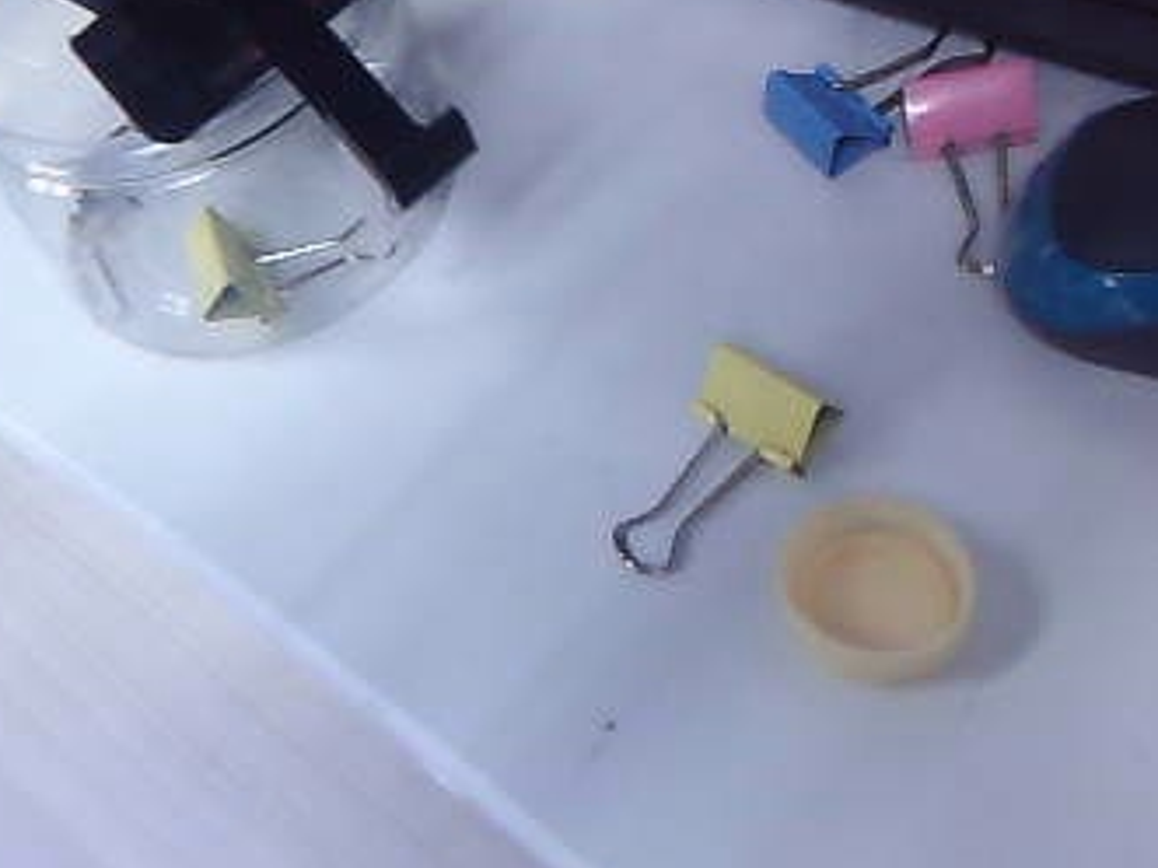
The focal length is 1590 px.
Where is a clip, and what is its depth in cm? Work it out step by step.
Position in the image: (750, 404)
Opposite edges: (670, 572), (779, 376)
Size in the image = sqrt((779 - 670)^2 + (572 - 376)^2) = 224 px
Physical size: about 4.3 cm
Distance from the camera = focal length * physical size / size in the image = 1590 * 4.3 / 224 = 30.5 cm
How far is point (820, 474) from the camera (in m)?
0.307
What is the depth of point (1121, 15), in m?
0.325
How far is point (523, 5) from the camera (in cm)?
39.8
